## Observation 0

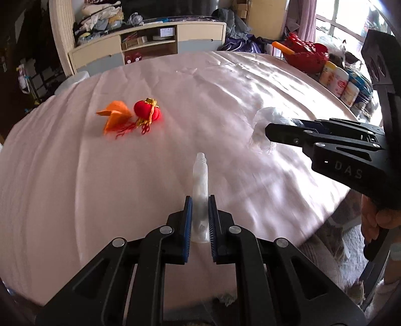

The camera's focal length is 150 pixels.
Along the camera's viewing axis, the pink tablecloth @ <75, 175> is 13.6 cm out.
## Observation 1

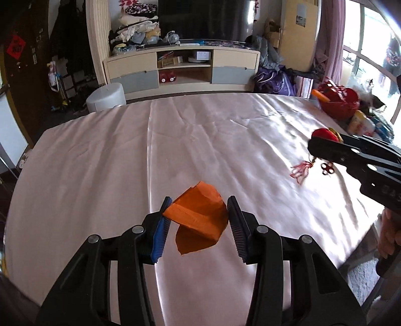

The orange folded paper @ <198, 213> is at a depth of 9.5 cm.
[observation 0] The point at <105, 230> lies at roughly 10.9 cm from the camera.
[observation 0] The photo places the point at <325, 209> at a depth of 12.8 cm.
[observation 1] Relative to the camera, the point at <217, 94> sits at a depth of 44.7 cm.
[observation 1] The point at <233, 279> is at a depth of 13.6 cm.
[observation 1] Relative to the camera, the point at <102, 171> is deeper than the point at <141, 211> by 4.1 cm.
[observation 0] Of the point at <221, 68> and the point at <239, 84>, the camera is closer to the point at <239, 84>.
